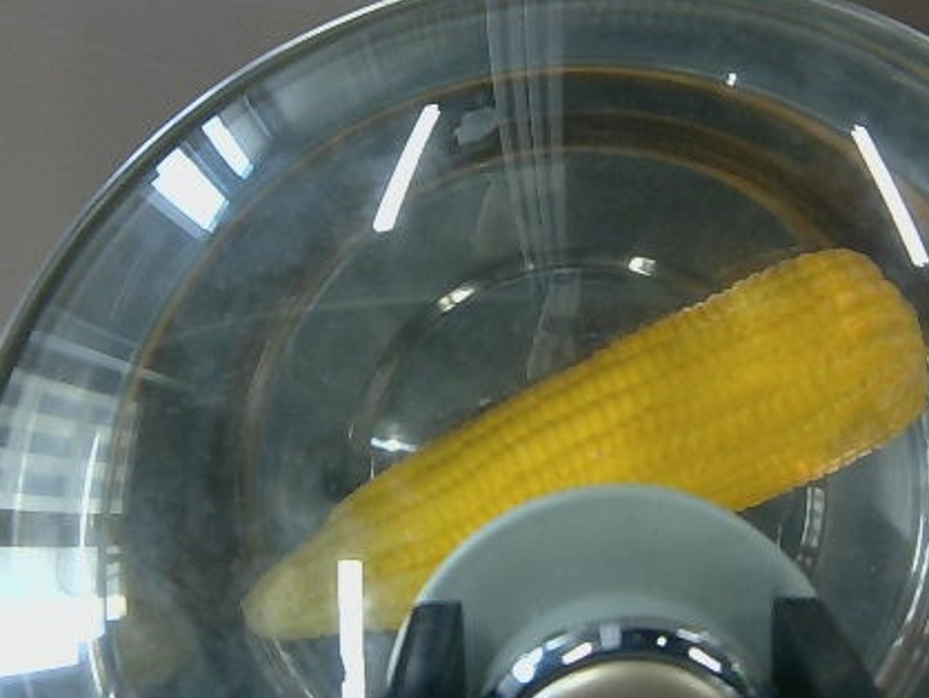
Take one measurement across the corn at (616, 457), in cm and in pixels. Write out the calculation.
Real size ~ 16.8 cm
Edge pixels: (254, 631), (912, 315)
Size in the image = sqrt((912 - 254)**2 + (631 - 315)**2) = 730 px
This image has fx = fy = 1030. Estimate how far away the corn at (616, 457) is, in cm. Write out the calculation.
Depth = focal length * real size / size in the image = 1030 * 16.8 / 730 = 23.7 cm
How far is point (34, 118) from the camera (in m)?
0.338
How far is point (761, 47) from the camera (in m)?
0.204
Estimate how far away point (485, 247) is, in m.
0.278
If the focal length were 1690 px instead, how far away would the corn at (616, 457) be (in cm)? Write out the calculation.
Depth = focal length * real size / size in the image = 1690 * 16.8 / 730 = 38.9 cm
